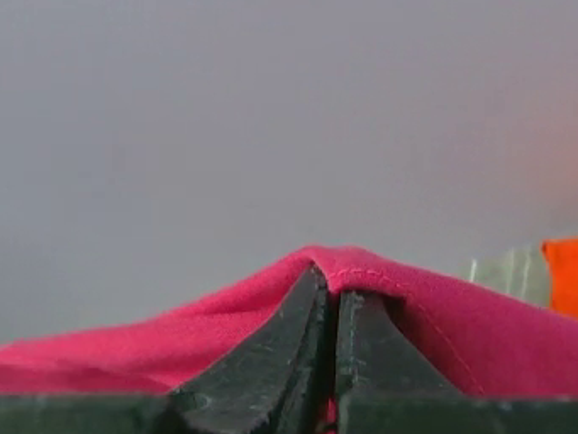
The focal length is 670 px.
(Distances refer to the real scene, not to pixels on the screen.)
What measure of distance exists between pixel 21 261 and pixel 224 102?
0.351 m

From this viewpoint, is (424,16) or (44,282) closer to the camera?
(424,16)

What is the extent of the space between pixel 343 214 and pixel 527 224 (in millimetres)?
208

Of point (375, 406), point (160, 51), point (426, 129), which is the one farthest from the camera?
point (426, 129)

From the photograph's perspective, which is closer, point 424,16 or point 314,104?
point 424,16

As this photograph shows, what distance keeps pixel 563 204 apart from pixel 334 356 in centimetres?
66.2

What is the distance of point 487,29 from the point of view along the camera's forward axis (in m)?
0.546

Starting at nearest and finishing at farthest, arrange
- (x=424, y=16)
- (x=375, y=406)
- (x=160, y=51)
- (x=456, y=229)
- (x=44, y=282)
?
(x=375, y=406) < (x=424, y=16) < (x=160, y=51) < (x=456, y=229) < (x=44, y=282)

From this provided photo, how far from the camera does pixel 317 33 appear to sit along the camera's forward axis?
55.9 cm

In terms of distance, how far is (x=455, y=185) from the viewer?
0.684 metres

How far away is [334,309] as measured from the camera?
11.4 centimetres

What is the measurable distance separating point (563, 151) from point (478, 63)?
0.147 meters

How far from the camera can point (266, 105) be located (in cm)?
61.9

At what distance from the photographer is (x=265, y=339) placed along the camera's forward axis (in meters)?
0.098

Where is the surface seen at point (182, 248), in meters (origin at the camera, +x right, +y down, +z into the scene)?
(-0.119, 0.035, 0.778)

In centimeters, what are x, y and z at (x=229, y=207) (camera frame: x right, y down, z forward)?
(-6.2, -1.1, 72.4)

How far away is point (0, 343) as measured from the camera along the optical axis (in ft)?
3.100

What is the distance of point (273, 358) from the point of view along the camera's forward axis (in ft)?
0.299

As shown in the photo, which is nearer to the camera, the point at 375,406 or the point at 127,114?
the point at 375,406

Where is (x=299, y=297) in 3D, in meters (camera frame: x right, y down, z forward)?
(0.002, 0.014, 0.119)

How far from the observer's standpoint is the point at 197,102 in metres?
0.620

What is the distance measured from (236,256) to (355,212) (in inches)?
6.09

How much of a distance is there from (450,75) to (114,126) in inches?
12.48
